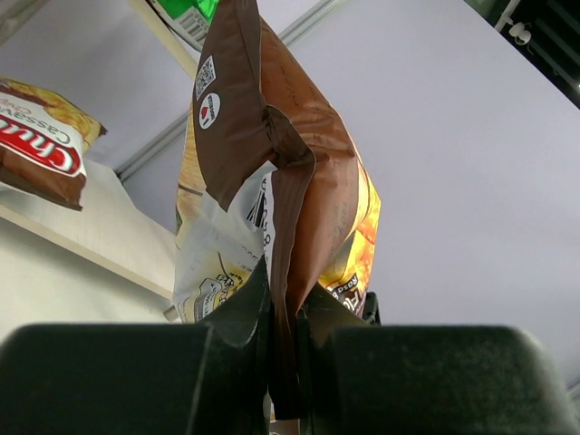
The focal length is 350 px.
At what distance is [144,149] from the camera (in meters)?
0.951

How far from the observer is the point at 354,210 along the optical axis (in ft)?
0.383

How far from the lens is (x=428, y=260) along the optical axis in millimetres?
808

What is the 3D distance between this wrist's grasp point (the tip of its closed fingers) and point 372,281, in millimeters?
707

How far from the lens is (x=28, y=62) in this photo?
0.590m

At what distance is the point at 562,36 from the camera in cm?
212.9

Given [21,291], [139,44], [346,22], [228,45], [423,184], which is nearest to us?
[228,45]

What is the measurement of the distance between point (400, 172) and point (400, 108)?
159 millimetres

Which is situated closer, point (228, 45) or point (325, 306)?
point (325, 306)

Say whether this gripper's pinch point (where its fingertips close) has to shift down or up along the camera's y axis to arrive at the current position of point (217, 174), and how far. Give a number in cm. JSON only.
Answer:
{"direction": "up", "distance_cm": 3.7}

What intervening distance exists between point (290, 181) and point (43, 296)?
0.495m

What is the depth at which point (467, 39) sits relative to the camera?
853 millimetres

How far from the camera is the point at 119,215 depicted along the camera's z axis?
63.7 centimetres

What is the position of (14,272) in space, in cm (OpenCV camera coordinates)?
(-35.4, 6.6, 44.5)

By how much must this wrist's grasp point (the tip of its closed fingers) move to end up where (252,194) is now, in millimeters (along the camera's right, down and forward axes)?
(-11, -28, -31)

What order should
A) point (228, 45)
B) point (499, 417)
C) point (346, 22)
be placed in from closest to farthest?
point (499, 417) < point (228, 45) < point (346, 22)

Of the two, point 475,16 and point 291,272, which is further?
point 475,16

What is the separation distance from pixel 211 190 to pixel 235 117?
3.0 centimetres

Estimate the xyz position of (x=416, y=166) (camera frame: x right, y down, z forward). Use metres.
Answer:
(0.295, -0.129, 0.831)

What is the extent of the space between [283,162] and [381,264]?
74.7 centimetres

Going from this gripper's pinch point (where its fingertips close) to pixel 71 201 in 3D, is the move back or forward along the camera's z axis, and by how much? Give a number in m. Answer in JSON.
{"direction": "forward", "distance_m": 0.256}

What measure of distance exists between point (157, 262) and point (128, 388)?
2.145ft

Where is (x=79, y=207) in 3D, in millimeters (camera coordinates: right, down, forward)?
(-249, -16, 411)

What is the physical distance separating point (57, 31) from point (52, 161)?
0.328 metres

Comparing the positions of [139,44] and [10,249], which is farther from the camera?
[139,44]

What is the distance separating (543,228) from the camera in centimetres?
78.4

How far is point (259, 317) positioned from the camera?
3.46 inches
